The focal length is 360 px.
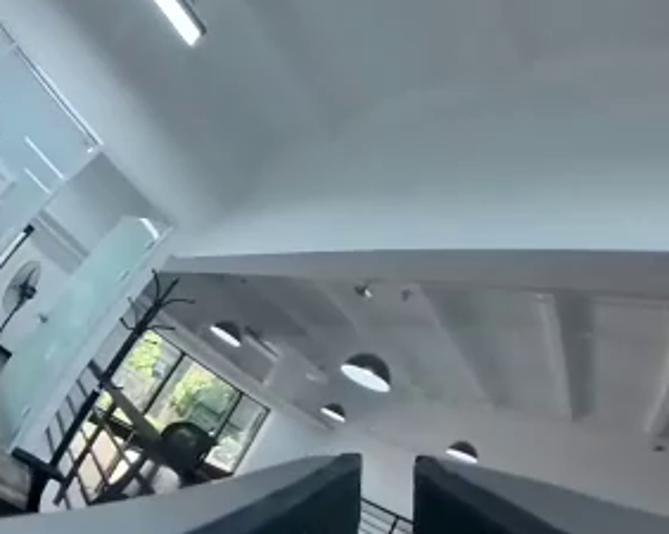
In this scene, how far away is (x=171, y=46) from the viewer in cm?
294.7

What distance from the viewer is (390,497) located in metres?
5.598

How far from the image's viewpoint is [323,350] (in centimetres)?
688.7

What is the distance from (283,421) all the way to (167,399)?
242.0cm

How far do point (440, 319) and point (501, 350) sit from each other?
965 millimetres

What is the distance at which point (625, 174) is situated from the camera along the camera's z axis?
1.042 m

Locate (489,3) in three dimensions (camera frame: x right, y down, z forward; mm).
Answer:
(873, -1597, 1765)

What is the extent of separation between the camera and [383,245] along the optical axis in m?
1.549

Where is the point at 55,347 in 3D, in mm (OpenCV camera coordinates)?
(-2456, 660, 2755)

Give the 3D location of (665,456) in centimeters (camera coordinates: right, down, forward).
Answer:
(488.9, 283.4, 359.8)

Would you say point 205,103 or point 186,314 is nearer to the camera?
point 205,103

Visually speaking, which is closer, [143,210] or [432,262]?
[432,262]

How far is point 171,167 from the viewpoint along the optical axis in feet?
10.748

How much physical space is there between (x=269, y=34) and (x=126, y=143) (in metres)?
1.553

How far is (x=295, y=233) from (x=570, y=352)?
3581 millimetres

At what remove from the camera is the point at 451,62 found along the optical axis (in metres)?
2.178

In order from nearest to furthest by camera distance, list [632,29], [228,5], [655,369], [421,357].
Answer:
[632,29] < [228,5] < [655,369] < [421,357]

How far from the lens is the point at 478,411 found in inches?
227.33

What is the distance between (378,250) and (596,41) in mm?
1784

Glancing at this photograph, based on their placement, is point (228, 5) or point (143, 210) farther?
point (143, 210)

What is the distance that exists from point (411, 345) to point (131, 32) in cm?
510.9

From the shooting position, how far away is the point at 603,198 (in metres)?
1.033

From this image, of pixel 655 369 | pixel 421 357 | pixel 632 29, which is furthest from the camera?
pixel 421 357
